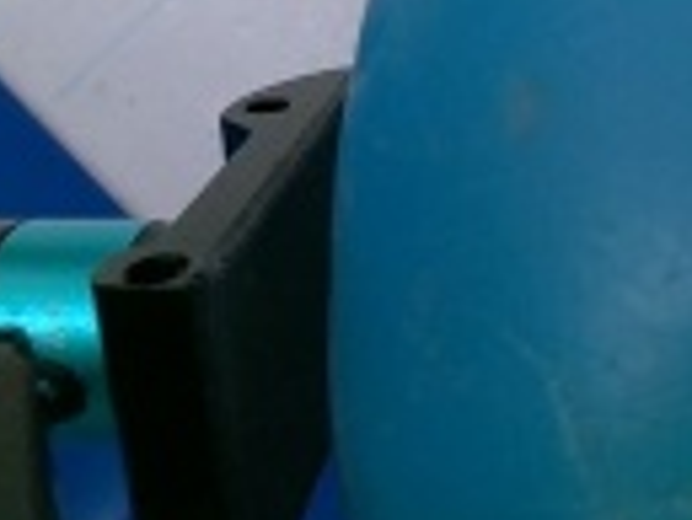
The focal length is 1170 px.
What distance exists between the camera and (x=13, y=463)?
0.070 m

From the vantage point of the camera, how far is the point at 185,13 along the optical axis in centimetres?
23.2

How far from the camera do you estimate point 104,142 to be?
0.816 feet

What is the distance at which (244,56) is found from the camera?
23.2cm

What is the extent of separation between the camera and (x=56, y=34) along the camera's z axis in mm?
241

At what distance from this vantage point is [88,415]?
91 millimetres
